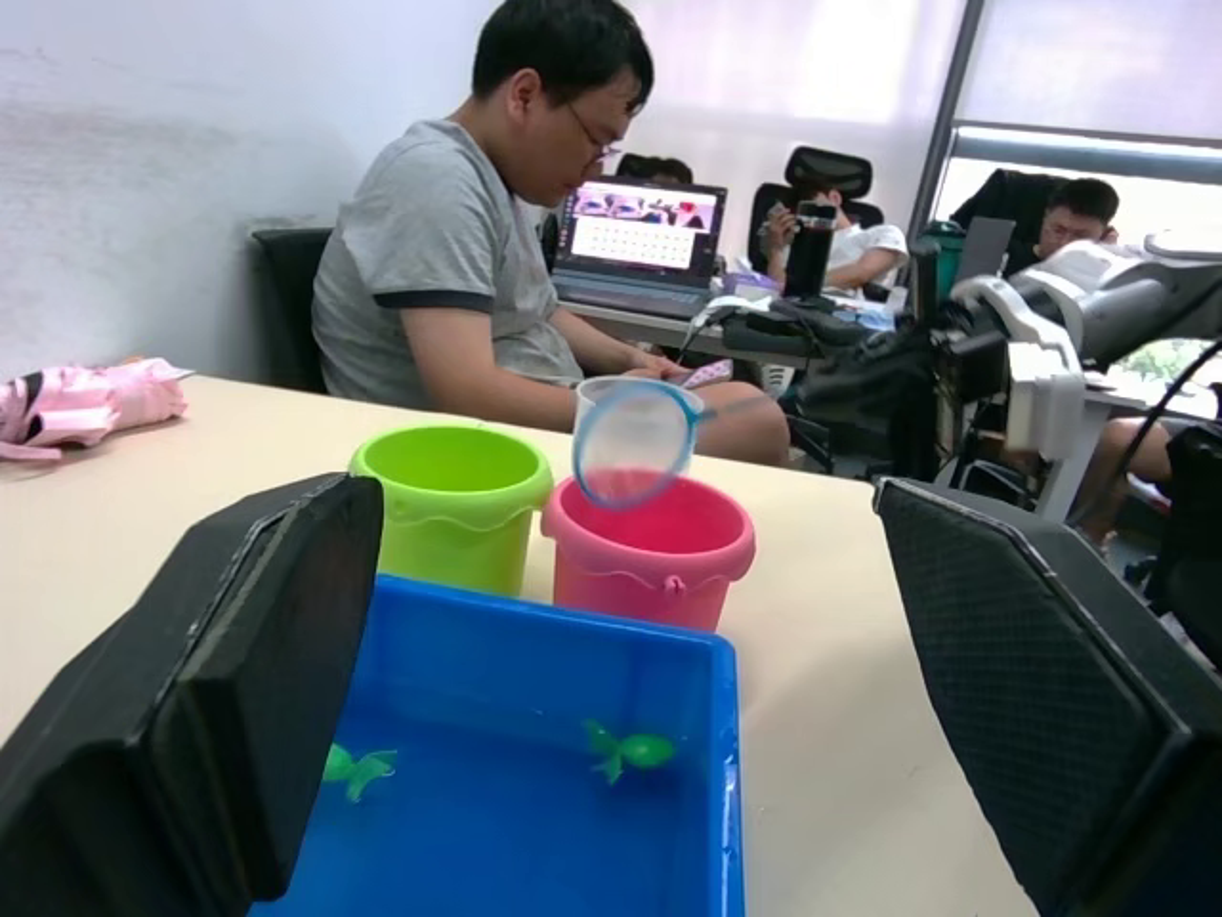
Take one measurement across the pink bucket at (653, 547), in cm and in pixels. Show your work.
Physical span ≈ 11.5 cm
Opposite edges: (542, 529), (749, 563)
Span in pixels = √((749 - 542)² + (563 - 529)²) = 210 px
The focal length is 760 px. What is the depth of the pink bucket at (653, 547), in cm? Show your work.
Depth = focal length × physical span / span in pixels = 760 × 11.5 / 210 = 41.6 cm
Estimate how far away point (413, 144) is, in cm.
94.7
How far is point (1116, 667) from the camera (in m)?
0.06
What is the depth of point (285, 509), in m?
0.08
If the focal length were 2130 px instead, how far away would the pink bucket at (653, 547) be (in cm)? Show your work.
Depth = focal length × physical span / span in pixels = 2130 × 11.5 / 210 = 116.6 cm
